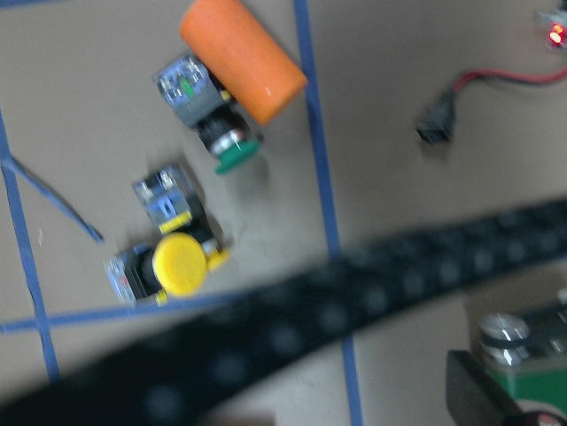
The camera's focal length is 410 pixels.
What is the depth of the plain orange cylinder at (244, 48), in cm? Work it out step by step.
True size ≈ 4.4 cm
Endpoints: (215, 75), (265, 31)
Apparent size = √((265 - 215)² + (75 - 31)²) = 67 px
Distance from the camera = focal length · true size / apparent size = 410 · 4.4 / 67 = 26.9 cm
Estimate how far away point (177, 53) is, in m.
0.306
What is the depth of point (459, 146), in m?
0.312
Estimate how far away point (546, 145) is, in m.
0.312
